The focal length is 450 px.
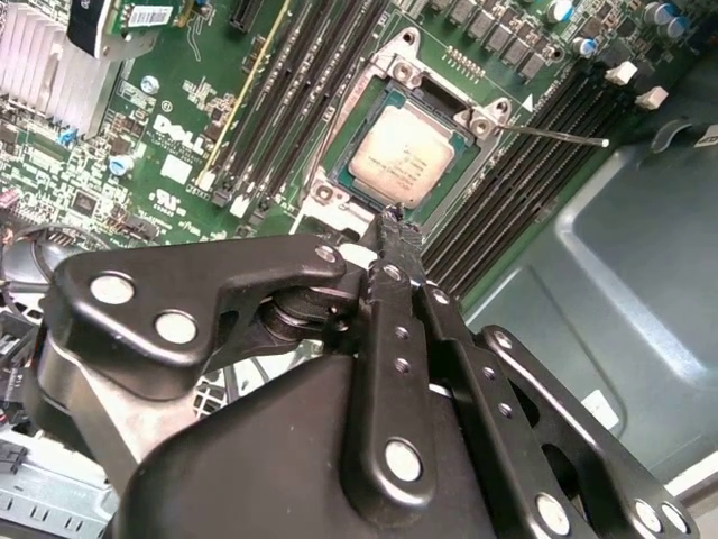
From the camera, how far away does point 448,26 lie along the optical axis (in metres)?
0.198

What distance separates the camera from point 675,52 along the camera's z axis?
0.203 metres

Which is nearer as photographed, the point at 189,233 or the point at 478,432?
the point at 478,432

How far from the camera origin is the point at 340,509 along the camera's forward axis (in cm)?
5.9

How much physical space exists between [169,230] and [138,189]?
0.027 m

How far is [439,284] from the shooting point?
261 millimetres

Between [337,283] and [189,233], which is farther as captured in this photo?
[189,233]

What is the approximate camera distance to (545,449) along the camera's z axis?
0.103 m

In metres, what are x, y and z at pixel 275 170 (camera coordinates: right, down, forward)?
(-0.042, -0.050, 0.229)

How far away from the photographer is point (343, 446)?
2.67 inches

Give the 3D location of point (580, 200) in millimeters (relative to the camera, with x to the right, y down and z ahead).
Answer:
(120, -36, 237)

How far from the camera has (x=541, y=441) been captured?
10.3 cm

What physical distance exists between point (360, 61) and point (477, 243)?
0.375 ft

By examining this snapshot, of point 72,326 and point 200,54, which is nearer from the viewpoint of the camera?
point 72,326

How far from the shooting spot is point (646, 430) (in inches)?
5.74

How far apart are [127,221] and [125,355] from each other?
0.205 metres

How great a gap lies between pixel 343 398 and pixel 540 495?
0.035 metres

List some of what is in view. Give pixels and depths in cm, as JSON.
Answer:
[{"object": "thin locking lever", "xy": [555, 135], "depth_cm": 17.3}]
